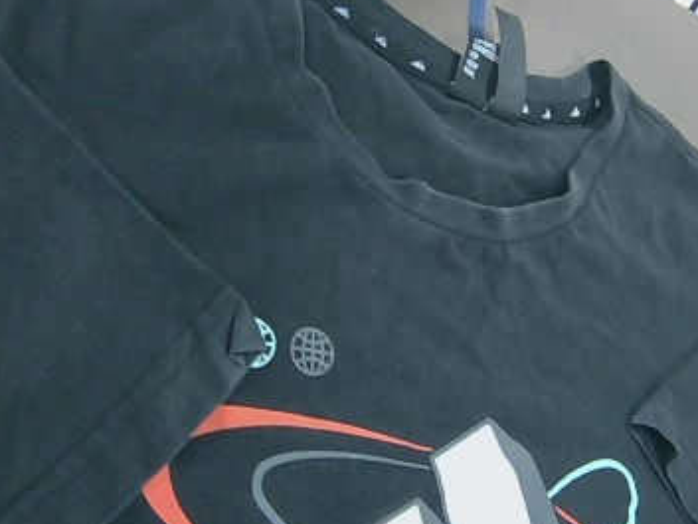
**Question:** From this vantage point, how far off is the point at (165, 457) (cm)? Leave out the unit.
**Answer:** 28

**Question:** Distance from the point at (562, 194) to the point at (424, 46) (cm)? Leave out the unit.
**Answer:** 10

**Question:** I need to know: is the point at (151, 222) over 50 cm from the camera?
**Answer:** No

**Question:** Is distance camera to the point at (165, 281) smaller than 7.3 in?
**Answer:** No

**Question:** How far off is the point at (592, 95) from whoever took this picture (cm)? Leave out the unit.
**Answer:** 46

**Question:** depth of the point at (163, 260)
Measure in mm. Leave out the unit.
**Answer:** 309

